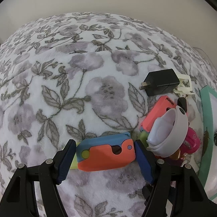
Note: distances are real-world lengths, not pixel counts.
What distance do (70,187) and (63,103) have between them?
0.421 ft

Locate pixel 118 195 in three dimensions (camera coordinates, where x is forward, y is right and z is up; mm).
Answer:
(109, 17, -126)

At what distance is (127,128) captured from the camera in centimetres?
14.5

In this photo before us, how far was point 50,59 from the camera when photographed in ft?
0.577

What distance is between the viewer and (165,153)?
8.8 cm

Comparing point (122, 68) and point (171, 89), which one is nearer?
point (171, 89)

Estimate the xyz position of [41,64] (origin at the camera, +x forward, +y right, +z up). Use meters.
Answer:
(0.171, -0.142, 0.097)

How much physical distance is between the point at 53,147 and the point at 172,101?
0.640 ft

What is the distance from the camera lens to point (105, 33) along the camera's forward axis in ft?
0.723

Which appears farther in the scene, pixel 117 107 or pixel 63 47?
pixel 63 47

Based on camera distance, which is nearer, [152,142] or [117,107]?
[152,142]

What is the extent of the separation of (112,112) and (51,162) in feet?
0.352

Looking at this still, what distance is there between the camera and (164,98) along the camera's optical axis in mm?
144

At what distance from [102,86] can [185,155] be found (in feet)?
0.515

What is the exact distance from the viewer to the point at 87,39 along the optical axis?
0.686 feet

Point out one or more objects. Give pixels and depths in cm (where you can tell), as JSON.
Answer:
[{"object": "black charger", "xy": [161, 81], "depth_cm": 13.4}, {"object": "white bowl", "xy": [169, 133]}, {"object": "coral box", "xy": [158, 113], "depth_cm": 13.6}, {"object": "floral blanket", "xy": [54, 83], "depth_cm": 16.0}]

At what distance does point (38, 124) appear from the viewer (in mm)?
133

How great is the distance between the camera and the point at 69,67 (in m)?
0.172
